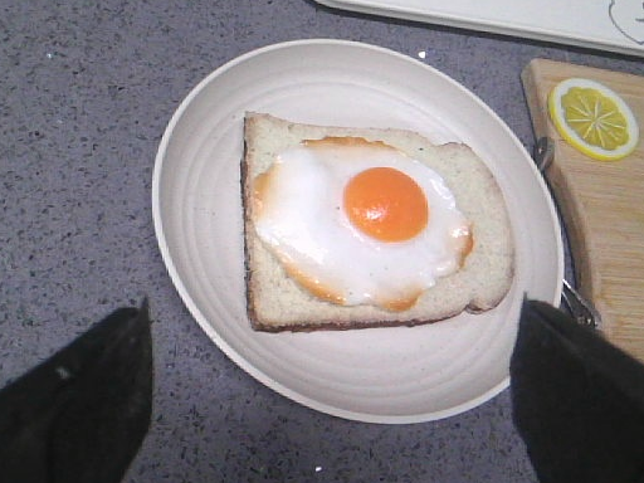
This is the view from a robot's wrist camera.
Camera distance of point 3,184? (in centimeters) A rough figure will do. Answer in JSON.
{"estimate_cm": 27}
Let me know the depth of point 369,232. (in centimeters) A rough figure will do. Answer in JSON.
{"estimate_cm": 28}
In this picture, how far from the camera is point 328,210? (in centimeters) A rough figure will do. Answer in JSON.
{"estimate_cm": 28}
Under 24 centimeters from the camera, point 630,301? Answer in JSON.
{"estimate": false}
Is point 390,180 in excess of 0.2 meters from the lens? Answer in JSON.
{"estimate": true}
